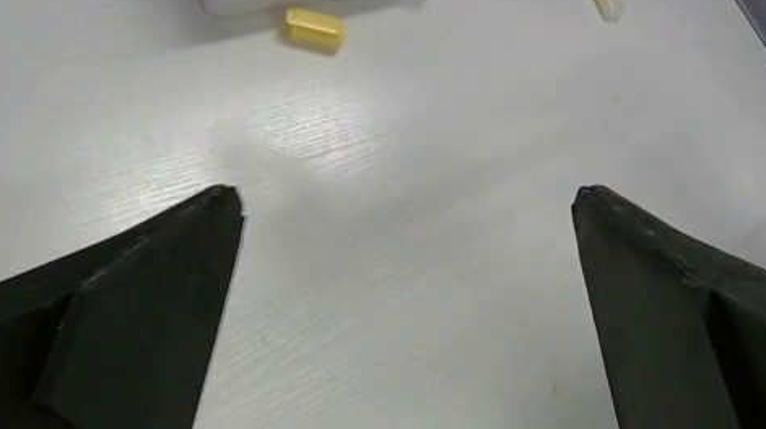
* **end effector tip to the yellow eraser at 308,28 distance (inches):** 12.4
